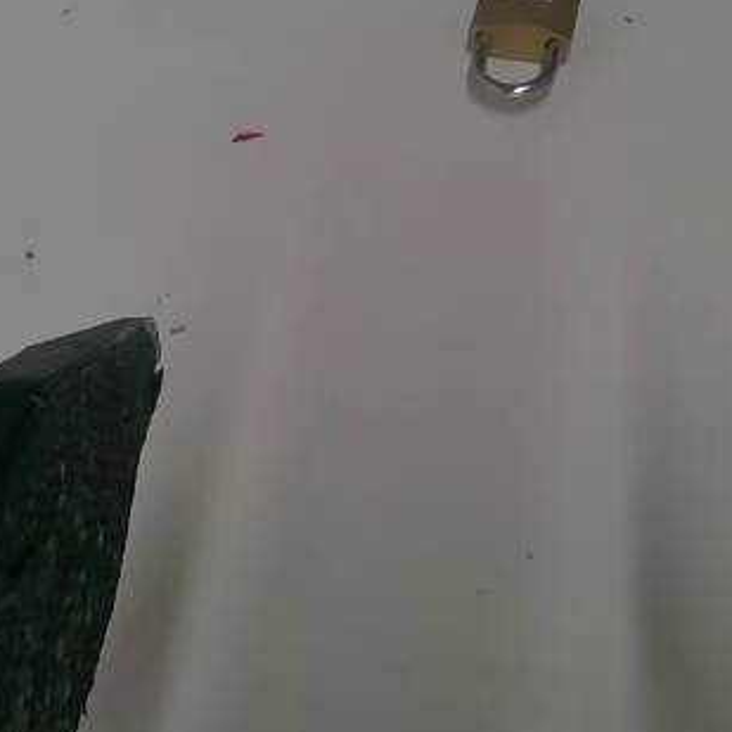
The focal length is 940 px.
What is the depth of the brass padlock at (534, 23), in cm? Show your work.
Real size ≈ 2.2 cm
Edges: (476, 5), (571, 35)
Size in pixels = sqrt((571 - 476)^2 + (35 - 5)^2) = 100 px
Depth = focal length * real size / size in pixels = 940 * 2.2 / 100 = 20.7 cm
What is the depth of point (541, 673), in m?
0.137
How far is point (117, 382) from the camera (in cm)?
9.1
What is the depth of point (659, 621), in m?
0.140
